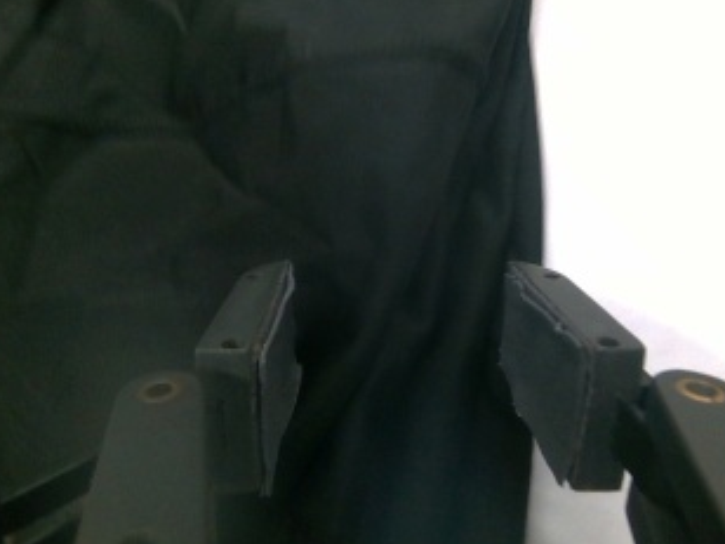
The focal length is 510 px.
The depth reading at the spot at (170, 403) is 66 mm.
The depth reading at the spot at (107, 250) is 174 mm.
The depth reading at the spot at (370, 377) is 135 mm.
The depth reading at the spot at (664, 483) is 62 mm.
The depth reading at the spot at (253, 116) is 185 mm.
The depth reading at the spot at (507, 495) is 113 mm.
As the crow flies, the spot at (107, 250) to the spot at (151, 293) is 24 mm.
